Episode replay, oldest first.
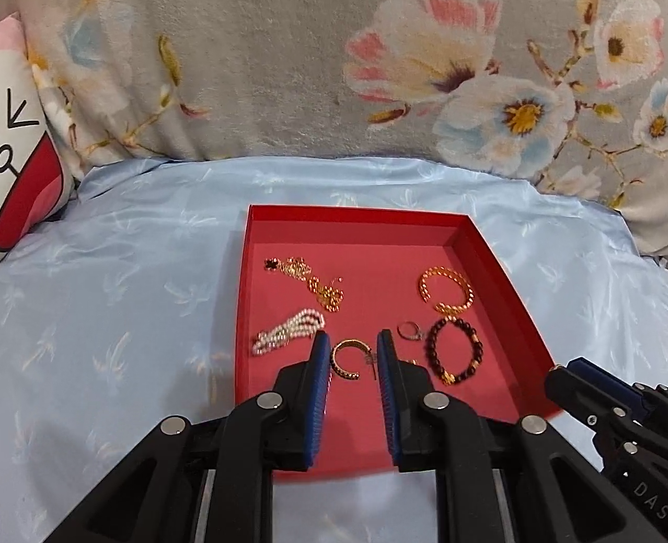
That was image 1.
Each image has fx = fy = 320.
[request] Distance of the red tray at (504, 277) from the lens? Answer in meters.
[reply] 0.281
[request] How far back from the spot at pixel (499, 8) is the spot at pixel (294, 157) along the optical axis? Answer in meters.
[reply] 0.170
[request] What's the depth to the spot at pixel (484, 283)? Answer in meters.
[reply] 0.312
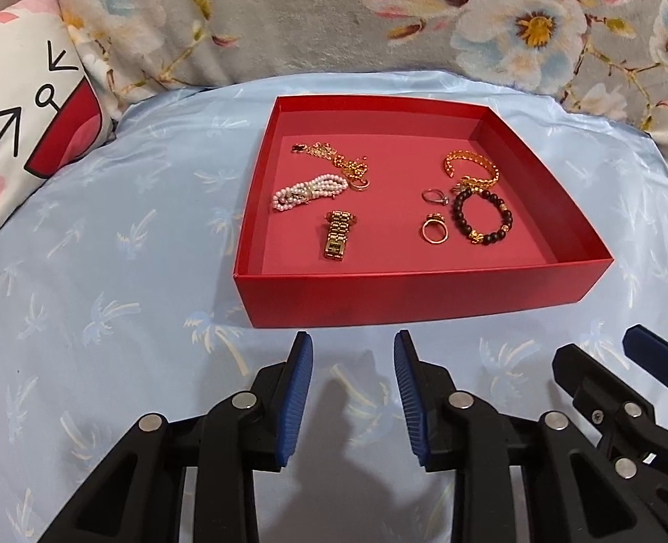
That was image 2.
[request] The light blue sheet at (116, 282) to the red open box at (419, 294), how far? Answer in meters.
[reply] 0.212
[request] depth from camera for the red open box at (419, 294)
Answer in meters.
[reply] 0.165
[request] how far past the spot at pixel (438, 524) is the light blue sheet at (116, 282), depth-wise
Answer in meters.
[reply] 0.090
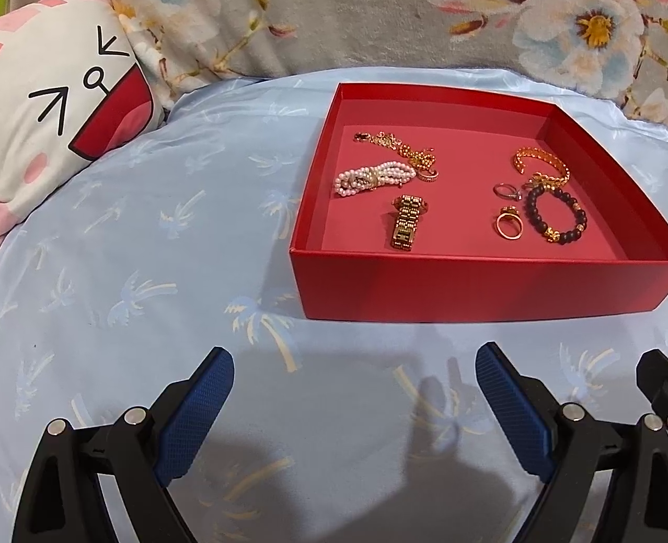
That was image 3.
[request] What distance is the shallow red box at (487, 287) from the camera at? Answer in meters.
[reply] 0.131
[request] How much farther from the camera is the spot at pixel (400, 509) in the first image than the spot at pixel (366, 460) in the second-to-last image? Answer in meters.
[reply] 0.035
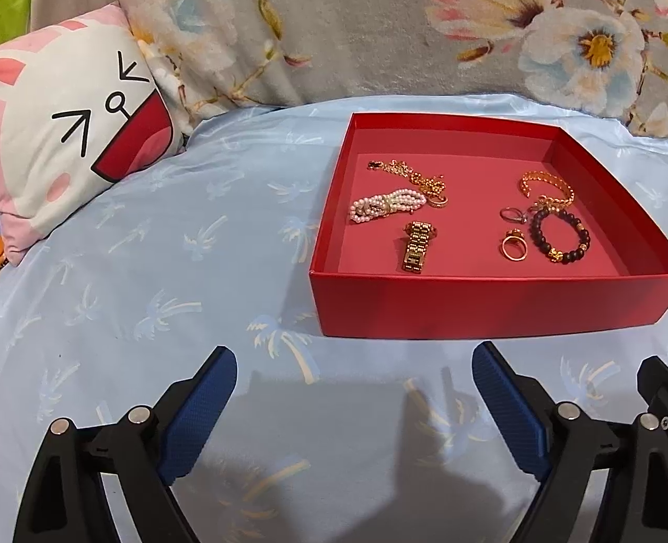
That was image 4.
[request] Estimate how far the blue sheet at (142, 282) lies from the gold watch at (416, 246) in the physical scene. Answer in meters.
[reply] 0.206
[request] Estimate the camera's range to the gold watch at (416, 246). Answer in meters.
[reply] 0.205
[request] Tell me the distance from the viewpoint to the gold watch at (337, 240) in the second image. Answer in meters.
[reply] 0.217
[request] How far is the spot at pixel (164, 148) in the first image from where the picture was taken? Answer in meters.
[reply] 0.393
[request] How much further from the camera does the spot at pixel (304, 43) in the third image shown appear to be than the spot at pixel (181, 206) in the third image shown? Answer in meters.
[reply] 0.128
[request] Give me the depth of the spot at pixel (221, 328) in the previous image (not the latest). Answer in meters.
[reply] 0.161
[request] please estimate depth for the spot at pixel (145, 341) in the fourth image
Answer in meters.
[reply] 0.178
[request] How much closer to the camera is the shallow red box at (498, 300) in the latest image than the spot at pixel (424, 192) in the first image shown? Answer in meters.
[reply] 0.264
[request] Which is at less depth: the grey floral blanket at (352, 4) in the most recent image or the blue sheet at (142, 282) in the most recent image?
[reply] blue sheet
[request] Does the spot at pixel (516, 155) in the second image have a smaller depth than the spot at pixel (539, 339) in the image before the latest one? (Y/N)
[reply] N
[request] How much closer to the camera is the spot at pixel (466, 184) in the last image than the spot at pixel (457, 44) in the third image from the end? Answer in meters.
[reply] 0.076
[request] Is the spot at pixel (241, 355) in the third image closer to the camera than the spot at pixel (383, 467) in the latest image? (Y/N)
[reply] N
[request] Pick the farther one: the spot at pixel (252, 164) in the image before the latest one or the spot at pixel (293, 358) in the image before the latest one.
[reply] spot at pixel (252, 164) in the image before the latest one
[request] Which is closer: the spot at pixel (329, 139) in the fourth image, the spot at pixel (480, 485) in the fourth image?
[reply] spot at pixel (480, 485) in the fourth image
